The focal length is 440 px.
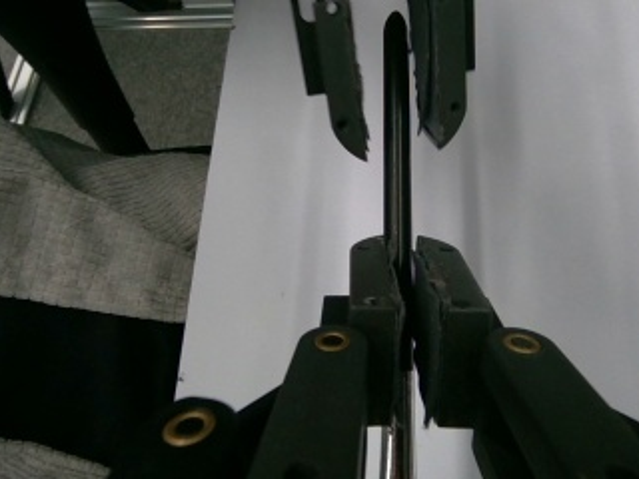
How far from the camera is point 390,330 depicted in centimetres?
7.1

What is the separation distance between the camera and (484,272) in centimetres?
19.3

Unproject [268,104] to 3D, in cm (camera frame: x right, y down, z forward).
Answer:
(-2.8, -7.4, 24.3)

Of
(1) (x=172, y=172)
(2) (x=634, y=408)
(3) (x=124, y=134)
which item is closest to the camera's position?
(2) (x=634, y=408)

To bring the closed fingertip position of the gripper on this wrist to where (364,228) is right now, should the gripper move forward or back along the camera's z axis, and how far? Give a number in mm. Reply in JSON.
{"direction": "forward", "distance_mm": 99}

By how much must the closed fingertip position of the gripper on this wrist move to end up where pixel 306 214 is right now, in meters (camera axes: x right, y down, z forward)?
(-0.025, -0.019, 0.106)

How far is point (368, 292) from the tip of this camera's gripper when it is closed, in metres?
0.037

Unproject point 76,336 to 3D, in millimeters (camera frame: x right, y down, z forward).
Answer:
(-139, 56, 261)

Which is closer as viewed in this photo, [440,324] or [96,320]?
[440,324]

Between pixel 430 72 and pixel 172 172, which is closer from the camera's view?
pixel 430 72

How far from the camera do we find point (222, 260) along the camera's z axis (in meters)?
0.215

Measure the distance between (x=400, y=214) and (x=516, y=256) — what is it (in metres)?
0.122

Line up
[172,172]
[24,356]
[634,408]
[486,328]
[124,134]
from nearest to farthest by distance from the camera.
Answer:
1. [486,328]
2. [634,408]
3. [24,356]
4. [172,172]
5. [124,134]

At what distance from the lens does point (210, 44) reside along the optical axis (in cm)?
110.9

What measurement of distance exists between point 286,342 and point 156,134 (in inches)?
37.91

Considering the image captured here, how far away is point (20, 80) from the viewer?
1138 millimetres

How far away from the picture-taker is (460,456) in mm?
170

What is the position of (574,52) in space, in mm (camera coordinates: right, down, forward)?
(140, -103, 226)

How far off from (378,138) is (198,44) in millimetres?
1046

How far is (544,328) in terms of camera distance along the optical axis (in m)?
0.181

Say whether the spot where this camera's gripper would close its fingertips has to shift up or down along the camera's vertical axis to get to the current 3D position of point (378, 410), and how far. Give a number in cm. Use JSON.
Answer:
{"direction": "down", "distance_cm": 2.3}

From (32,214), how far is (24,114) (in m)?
1.049

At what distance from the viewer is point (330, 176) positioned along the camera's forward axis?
22.2cm

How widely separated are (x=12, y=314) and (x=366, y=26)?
10.07 inches

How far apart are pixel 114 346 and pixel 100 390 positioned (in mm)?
25

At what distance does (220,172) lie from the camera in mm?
232
